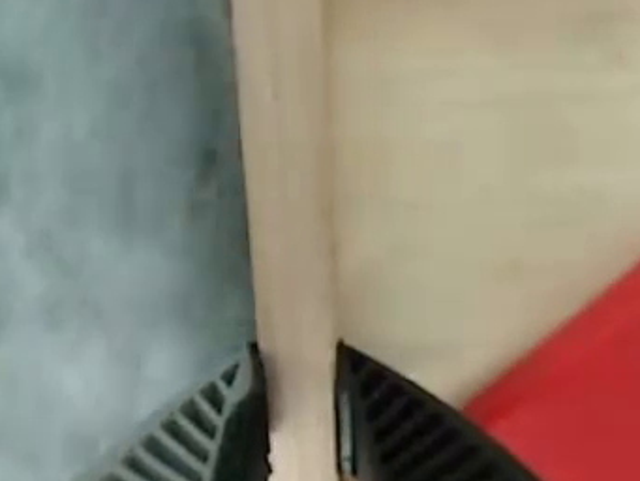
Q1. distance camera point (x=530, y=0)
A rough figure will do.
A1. around 0.12m

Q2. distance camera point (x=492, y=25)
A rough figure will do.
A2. around 0.12m

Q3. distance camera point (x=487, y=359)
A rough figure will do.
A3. around 0.14m

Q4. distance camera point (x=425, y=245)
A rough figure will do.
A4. around 0.13m

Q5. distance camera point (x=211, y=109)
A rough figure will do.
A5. around 0.13m

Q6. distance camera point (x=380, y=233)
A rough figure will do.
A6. around 0.13m

